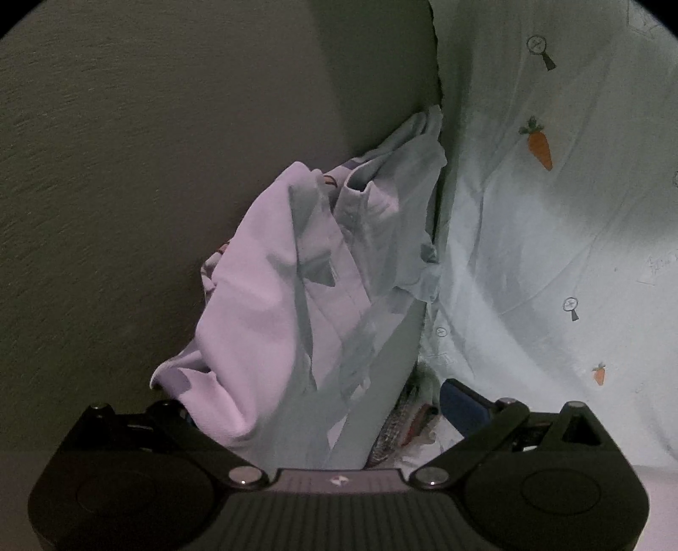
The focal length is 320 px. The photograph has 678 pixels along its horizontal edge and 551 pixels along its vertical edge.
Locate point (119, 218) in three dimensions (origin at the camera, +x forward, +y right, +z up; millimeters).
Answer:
(103, -90, 33)

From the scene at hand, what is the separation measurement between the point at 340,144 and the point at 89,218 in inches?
7.29

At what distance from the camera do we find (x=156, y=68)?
8.8cm

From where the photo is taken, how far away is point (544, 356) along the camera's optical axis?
57.0cm

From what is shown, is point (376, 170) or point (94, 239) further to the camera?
point (376, 170)

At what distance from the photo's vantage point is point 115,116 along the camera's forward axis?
0.274 ft

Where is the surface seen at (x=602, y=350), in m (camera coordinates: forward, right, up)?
(0.461, 0.525, -0.106)

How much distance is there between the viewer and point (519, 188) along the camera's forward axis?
38.4 cm

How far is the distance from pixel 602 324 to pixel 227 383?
2.026 feet

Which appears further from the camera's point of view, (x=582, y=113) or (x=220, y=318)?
(x=582, y=113)

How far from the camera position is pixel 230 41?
11.0cm

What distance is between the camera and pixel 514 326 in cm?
56.9

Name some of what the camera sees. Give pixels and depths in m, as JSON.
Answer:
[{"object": "pale bedsheet", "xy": [551, 237], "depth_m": 0.401}, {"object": "dark grey-brown wall", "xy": [169, 169], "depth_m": 0.116}, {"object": "patterned cloth", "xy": [403, 427], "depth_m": 0.773}]

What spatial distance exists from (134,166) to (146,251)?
0.038m

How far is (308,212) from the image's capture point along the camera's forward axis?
0.567 ft

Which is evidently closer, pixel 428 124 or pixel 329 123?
pixel 329 123

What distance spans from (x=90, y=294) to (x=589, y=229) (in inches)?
21.21

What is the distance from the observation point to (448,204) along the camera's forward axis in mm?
479
